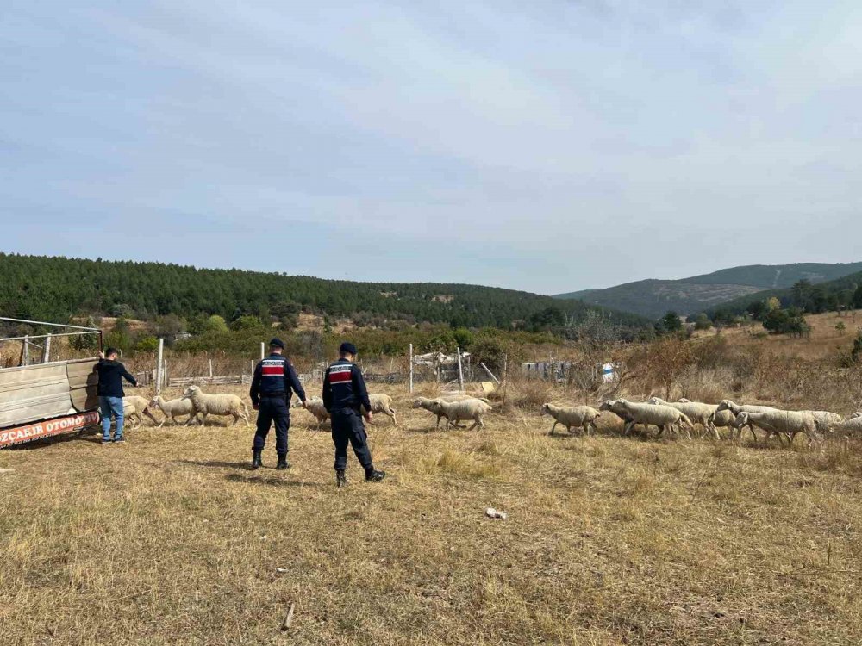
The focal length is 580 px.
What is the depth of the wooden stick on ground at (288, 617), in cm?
402.0
